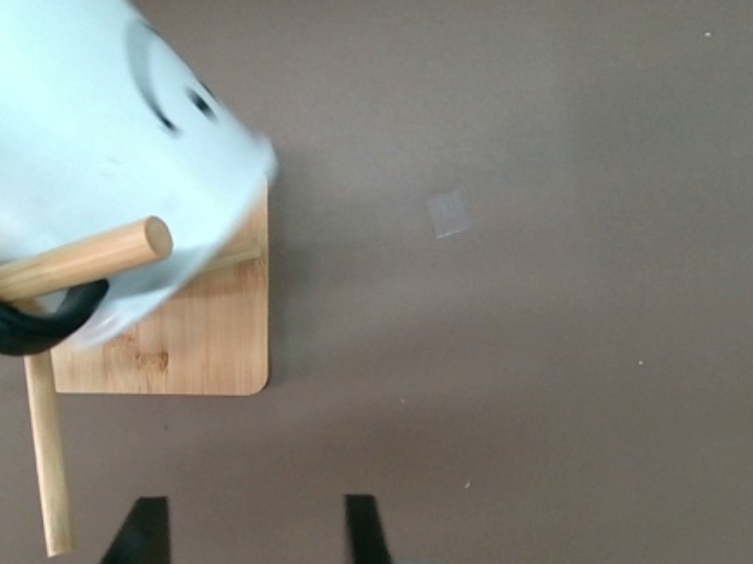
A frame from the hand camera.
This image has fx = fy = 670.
- In the end effector's frame, what displacement reaches the cup located at 70,134? Reply in plain English.
- In gripper coordinates, the offset from the fingertips to the cup located at 70,134 is 49 millimeters left, 98 millimeters up and 18 millimeters forward.
